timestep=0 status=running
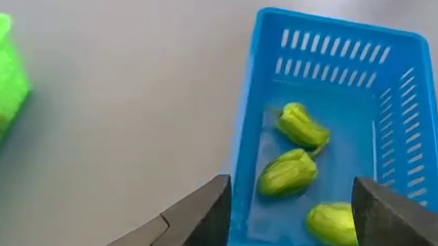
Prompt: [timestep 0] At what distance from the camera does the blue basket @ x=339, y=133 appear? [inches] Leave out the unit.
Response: 9.2

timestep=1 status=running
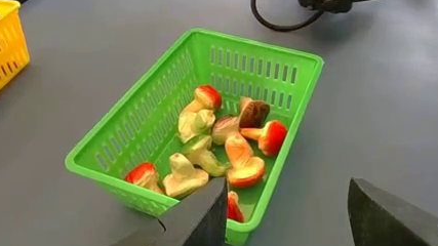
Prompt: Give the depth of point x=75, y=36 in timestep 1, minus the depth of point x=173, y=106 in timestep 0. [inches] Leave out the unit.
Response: 5.6

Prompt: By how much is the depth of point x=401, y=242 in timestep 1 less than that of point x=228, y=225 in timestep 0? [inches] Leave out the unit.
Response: 1.3

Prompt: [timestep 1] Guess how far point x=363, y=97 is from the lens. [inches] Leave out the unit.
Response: 11.6

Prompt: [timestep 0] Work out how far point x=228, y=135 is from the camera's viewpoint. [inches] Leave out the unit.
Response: 9.3

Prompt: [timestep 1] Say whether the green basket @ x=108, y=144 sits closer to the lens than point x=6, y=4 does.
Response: Yes

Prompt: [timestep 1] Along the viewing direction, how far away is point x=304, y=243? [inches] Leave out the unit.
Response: 8.0

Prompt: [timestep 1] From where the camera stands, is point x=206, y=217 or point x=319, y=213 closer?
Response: point x=206, y=217

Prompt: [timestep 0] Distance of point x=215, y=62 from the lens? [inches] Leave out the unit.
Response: 10.5

